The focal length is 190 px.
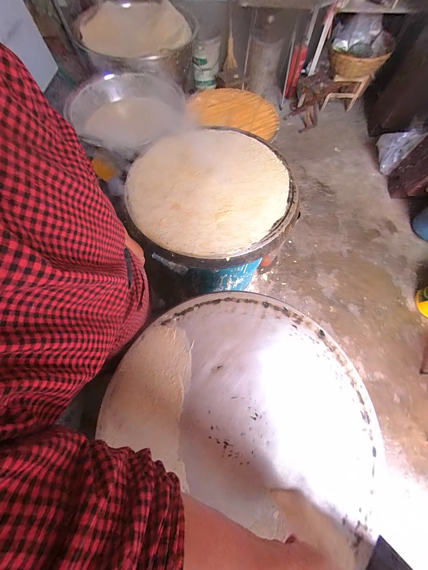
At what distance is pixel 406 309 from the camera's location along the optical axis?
51.34 inches

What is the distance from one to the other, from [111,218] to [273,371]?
1.537ft

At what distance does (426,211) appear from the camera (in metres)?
1.353

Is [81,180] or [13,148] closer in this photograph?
[13,148]

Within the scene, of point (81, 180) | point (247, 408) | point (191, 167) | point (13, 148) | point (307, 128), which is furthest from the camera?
point (307, 128)

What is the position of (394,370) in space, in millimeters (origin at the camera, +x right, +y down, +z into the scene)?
(1118, 531, 1193)

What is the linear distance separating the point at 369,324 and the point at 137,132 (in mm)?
1855

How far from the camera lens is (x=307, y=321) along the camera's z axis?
52.6cm

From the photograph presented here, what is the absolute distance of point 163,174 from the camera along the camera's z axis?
71.1 cm

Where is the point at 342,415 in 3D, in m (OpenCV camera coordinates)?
(0.301, 0.308, 0.452)

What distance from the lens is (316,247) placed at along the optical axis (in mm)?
1434

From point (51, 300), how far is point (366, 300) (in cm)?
165.2

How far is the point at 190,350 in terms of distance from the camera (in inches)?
19.31

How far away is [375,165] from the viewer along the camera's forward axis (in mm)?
1682

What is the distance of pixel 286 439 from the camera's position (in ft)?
1.401

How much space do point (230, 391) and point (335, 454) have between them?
0.265 meters

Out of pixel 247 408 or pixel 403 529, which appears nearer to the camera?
pixel 247 408

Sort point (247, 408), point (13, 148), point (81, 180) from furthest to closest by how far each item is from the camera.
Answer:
point (247, 408) > point (81, 180) > point (13, 148)

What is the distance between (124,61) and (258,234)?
128.3 cm

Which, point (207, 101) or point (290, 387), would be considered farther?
point (207, 101)

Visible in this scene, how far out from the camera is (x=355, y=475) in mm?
411

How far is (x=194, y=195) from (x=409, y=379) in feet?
5.284

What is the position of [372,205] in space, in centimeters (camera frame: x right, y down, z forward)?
(131.0, -65.8, 158.5)
